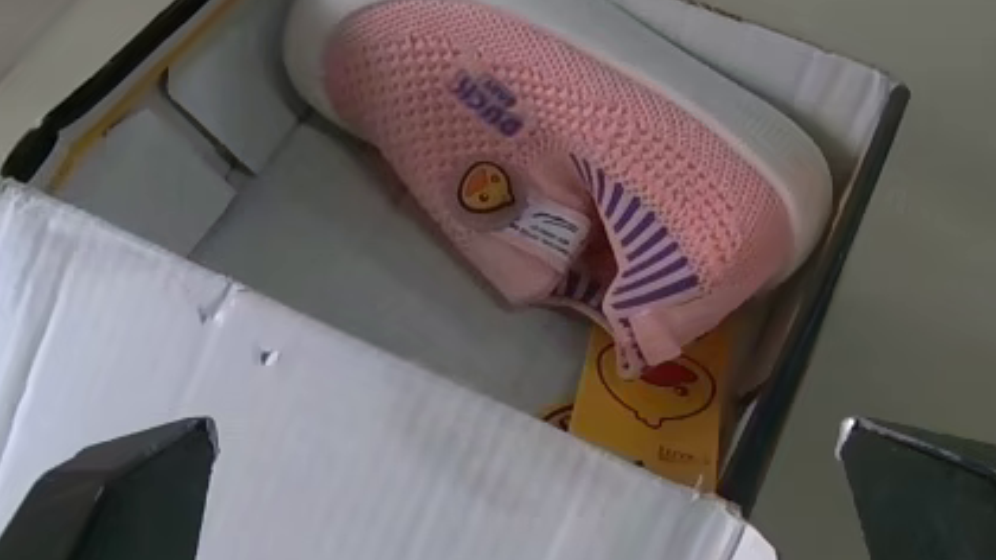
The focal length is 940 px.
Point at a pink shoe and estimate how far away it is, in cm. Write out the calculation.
Location: (624, 188)
Edge pixels: (467, 254), (625, 14)
Apparent span = √((625 - 467)² + (254 - 14)²) = 287 px
Real span ≈ 7.5 cm
Depth = focal length × real span / apparent span = 940 × 7.5 / 287 = 24.6 cm
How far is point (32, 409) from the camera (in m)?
0.198
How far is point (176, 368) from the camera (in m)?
0.187
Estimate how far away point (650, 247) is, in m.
0.239
